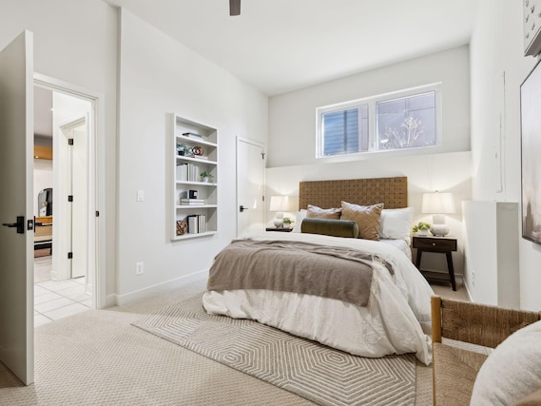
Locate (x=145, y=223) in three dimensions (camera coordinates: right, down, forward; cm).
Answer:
(-140, 23, 319)

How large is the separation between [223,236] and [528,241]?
355 centimetres

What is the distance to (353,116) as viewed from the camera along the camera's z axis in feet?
15.2

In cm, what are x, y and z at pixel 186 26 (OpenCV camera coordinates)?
(-96, -202, 326)

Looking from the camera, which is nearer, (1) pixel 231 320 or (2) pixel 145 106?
(1) pixel 231 320

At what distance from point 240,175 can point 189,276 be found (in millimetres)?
1780

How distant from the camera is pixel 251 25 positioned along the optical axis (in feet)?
10.7

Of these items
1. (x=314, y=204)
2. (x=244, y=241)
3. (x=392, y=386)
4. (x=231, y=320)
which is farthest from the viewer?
(x=314, y=204)

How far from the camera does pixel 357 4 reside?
2917 mm

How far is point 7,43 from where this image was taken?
2.22 metres

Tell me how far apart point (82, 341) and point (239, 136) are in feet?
11.2

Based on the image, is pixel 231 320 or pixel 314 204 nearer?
pixel 231 320

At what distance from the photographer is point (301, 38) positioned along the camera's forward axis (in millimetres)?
3516

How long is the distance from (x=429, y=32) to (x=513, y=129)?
2409mm

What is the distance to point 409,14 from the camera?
10.1 ft

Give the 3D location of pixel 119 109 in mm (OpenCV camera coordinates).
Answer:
(-1563, -961, 2943)

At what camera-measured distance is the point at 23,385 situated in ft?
5.42

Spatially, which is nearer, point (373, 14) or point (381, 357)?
point (381, 357)

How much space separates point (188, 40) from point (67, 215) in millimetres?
2794

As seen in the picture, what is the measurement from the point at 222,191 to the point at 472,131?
3395 millimetres

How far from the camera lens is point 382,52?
3858mm

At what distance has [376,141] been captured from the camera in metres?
4.39

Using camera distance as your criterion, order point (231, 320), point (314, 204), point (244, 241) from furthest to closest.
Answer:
1. point (314, 204)
2. point (244, 241)
3. point (231, 320)
